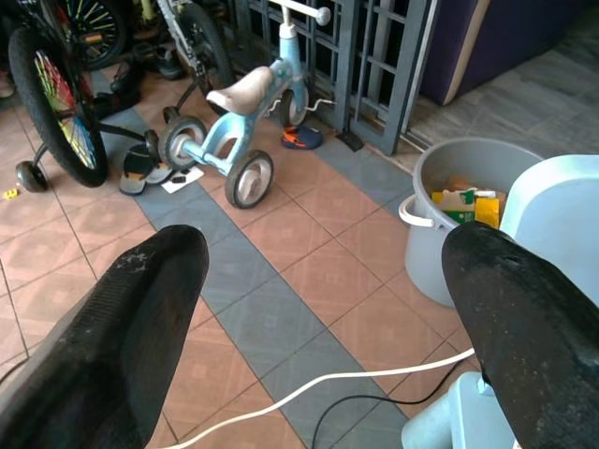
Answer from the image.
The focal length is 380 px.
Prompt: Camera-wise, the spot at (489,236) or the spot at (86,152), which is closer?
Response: The spot at (489,236)

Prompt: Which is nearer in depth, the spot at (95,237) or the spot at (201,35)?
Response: The spot at (95,237)

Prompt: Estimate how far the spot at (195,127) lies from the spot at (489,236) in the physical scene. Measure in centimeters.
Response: Approx. 119.3 centimeters

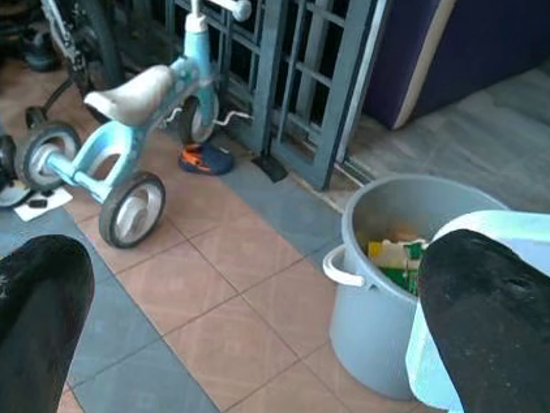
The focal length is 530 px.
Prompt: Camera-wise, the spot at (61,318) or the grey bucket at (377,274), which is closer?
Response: The spot at (61,318)

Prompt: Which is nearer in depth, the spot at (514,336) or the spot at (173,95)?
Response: The spot at (514,336)

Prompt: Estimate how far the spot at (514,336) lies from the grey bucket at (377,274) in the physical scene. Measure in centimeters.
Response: Approx. 75.5 centimeters

